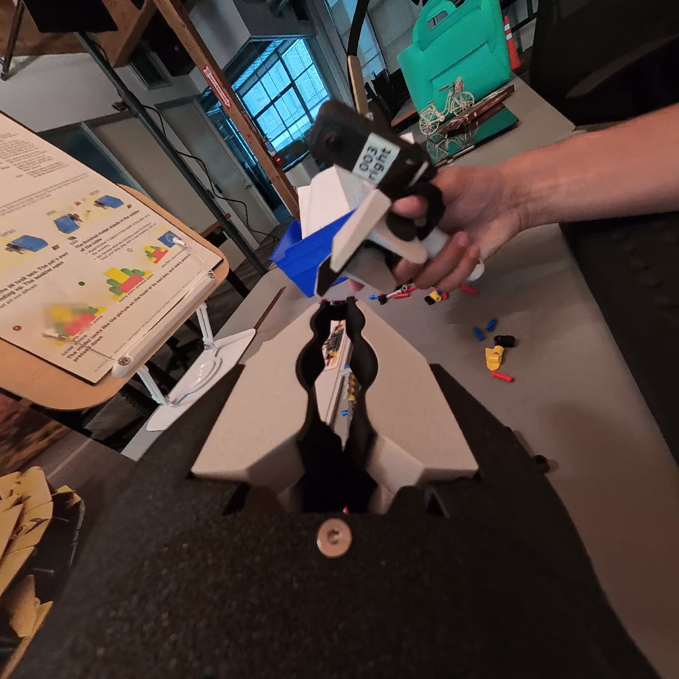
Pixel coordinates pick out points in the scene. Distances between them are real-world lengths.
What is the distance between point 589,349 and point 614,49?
1.101m

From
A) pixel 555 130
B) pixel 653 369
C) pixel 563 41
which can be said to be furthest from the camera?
pixel 563 41

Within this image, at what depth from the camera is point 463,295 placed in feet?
1.059

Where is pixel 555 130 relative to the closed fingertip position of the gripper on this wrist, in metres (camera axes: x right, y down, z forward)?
(0.383, -0.357, 0.353)

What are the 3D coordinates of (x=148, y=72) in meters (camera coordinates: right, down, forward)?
(-2.819, -3.935, 4.201)

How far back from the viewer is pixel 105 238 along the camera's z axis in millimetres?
425

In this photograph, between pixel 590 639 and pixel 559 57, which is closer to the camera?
pixel 590 639

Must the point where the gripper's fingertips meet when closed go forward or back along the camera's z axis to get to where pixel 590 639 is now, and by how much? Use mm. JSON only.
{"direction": "back", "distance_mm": 113}

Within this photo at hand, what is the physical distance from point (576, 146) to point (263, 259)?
4.455 meters

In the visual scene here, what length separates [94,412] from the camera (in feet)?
7.583

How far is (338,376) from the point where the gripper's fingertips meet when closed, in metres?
0.187

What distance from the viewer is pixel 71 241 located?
39.9 cm

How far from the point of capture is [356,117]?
0.245m

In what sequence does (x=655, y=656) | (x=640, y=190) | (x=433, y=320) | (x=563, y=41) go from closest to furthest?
(x=655, y=656), (x=640, y=190), (x=433, y=320), (x=563, y=41)

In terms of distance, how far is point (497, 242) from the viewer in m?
0.255

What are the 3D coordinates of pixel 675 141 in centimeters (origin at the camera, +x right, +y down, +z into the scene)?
(23.6, -13.9, 20.0)

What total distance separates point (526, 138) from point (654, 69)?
0.404 m

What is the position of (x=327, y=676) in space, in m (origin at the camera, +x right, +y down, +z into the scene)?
(-0.002, 0.043, 0.037)

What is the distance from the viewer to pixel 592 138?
22.4 cm

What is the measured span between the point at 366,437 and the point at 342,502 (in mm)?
160

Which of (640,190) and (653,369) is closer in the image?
(653,369)

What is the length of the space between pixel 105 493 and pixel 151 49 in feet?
21.285

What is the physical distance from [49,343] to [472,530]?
0.467 m

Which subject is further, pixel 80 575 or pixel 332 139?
pixel 332 139

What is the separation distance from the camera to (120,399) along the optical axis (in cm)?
269.6

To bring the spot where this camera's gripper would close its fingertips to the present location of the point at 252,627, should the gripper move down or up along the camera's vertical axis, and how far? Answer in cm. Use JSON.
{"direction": "down", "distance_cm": 5.5}

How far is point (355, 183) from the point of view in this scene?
405 millimetres
